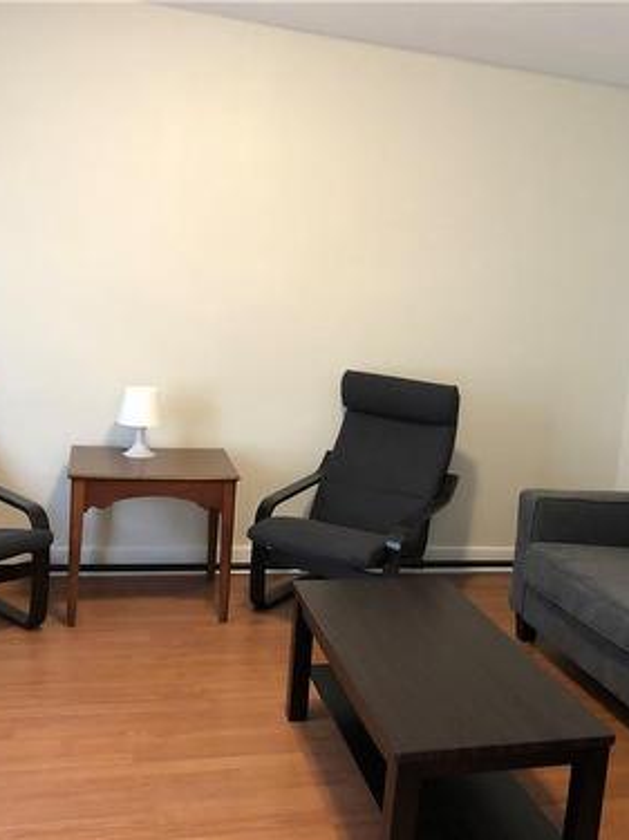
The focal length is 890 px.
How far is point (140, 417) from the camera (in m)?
3.744
